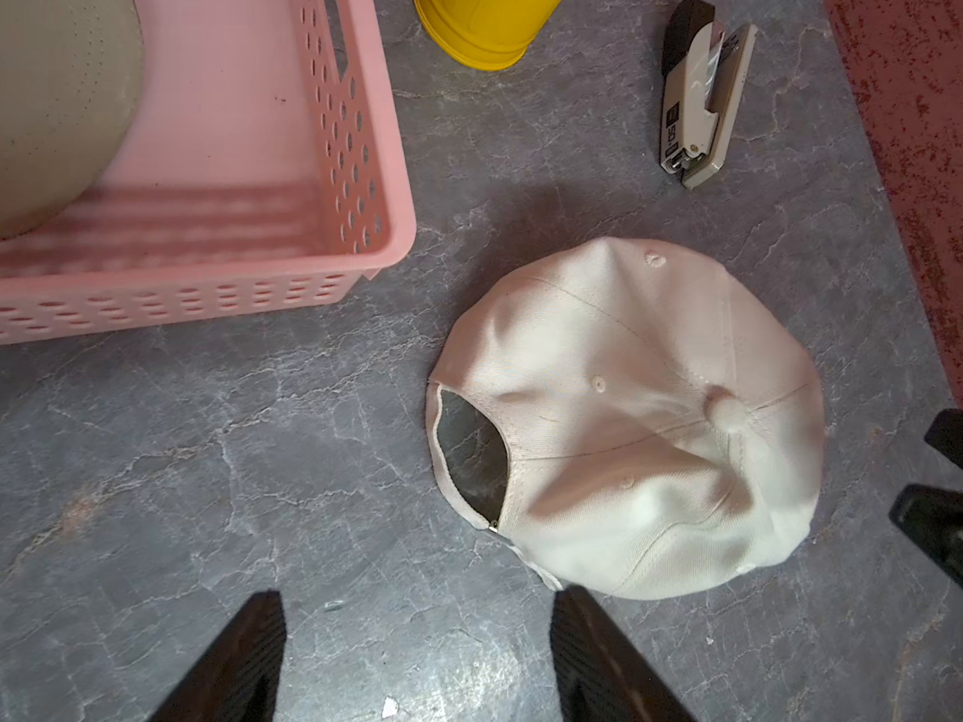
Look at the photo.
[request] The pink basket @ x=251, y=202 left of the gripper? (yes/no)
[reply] Yes
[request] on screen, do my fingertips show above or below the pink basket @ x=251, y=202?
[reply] In the picture, the fingertips are below the pink basket @ x=251, y=202.
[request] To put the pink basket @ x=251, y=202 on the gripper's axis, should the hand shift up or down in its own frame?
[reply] It's up in the gripper's frame.
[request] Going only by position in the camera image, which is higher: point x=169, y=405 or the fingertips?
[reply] In the camera image, point x=169, y=405 appears higher than the fingertips.
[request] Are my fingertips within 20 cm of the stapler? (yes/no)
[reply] No
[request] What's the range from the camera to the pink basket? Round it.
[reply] About 25 cm from the camera.
